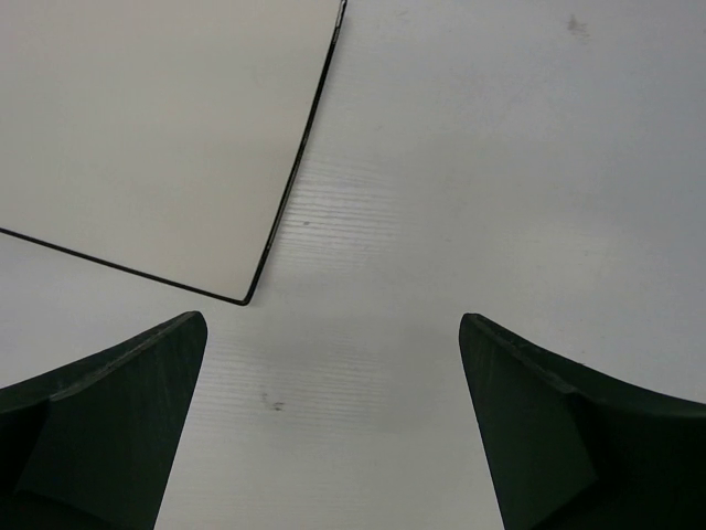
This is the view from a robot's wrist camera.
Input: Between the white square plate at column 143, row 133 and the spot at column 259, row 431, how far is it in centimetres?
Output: approximately 21.9 cm
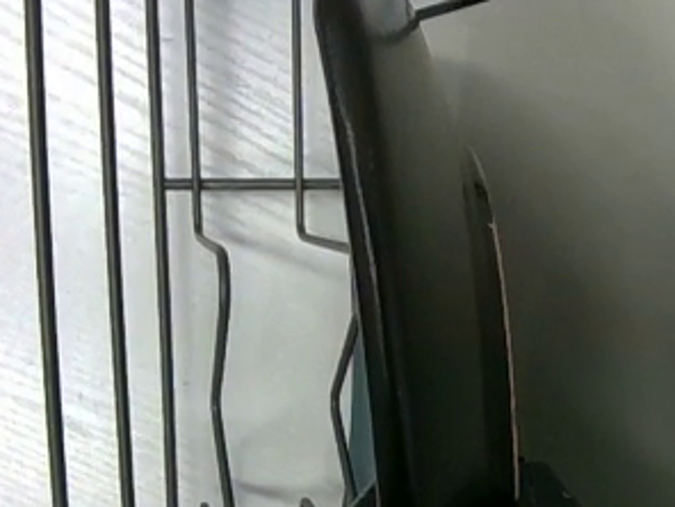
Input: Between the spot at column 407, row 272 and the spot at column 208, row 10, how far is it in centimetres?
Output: approximately 21.7 cm
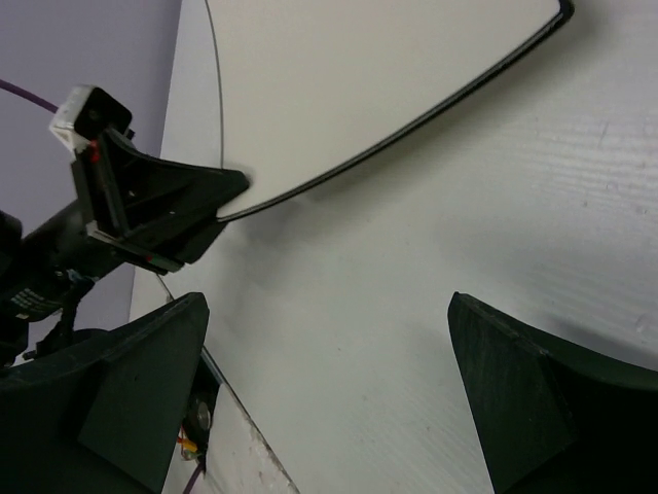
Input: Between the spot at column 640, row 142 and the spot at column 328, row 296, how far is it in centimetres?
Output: approximately 19.1 cm
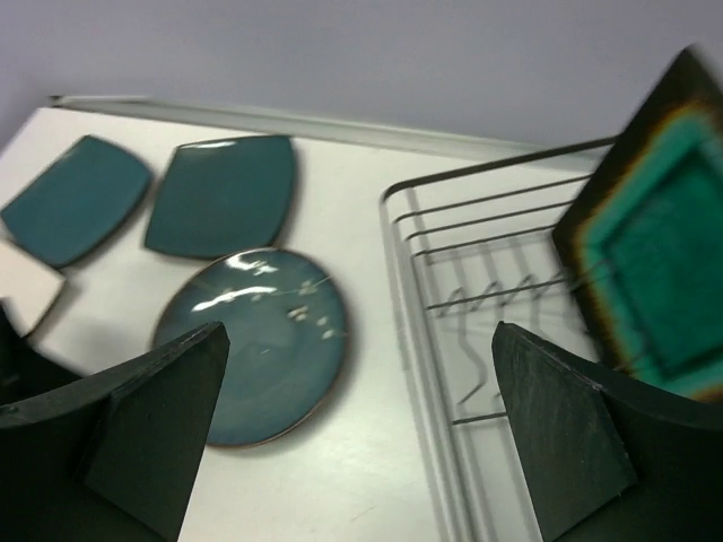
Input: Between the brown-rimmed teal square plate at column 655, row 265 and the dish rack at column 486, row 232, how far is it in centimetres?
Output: approximately 18.4 cm
